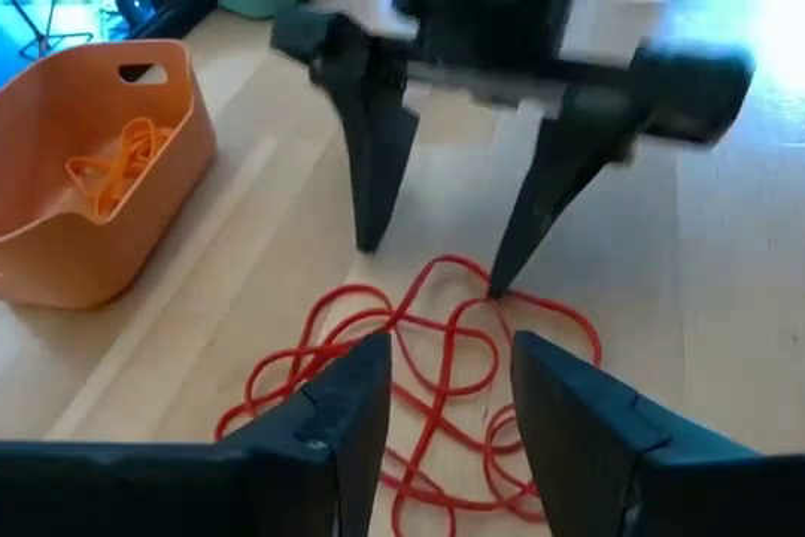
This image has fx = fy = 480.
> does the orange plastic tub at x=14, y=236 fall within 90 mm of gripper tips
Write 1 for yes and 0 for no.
0
